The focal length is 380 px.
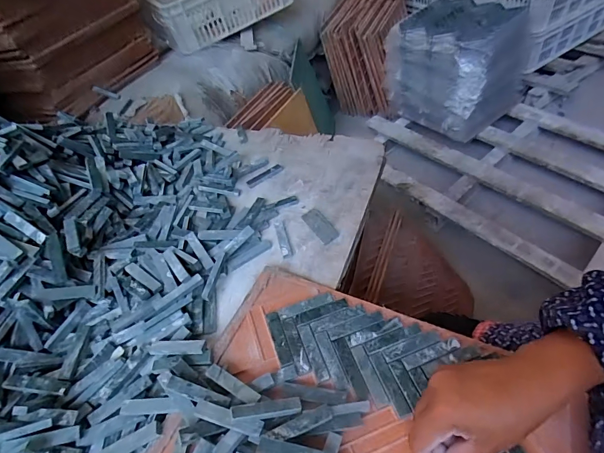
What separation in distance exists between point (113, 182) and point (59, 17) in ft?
1.692

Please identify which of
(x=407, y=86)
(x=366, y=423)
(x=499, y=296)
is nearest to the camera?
(x=366, y=423)

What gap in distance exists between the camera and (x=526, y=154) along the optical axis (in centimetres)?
112.0

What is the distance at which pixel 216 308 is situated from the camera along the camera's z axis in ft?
1.513

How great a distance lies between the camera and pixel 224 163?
0.628 meters

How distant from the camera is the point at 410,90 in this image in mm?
1221

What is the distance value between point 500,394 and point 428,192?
84.0 cm

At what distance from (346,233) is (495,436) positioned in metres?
0.279

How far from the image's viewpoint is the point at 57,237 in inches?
18.97

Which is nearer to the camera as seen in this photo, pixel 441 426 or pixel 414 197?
pixel 441 426

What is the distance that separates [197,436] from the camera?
0.337 m

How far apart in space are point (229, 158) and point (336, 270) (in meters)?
0.287

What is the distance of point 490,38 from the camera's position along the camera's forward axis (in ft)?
3.347

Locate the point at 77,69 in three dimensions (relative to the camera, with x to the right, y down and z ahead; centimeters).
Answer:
(-51.6, -36.3, 90.4)

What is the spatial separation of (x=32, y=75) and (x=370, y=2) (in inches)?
51.84

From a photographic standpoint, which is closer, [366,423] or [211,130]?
[366,423]

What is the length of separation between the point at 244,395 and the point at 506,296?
0.813m

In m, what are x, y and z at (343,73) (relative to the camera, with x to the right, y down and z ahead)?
(0.163, -0.591, 1.459)

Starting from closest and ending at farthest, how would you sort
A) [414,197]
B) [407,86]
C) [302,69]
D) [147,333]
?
[147,333]
[414,197]
[407,86]
[302,69]

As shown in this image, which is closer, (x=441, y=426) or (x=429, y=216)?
(x=441, y=426)

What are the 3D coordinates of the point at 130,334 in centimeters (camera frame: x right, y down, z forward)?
(-19.4, 12.4, 44.3)

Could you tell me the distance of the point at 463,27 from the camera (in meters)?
1.092

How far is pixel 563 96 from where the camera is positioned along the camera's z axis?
1.346m
